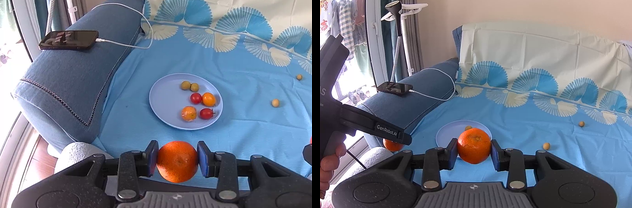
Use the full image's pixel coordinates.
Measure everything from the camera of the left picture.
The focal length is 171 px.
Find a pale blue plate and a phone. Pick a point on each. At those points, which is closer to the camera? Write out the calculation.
Pale blue plate: at (165, 99), depth ≈ 46.5 cm
Phone: at (68, 40), depth ≈ 34.1 cm
Comparison: 34.1 < 46.5
Closer: phone
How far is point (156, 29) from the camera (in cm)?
72.0
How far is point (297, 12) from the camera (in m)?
0.61
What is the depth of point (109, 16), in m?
0.49
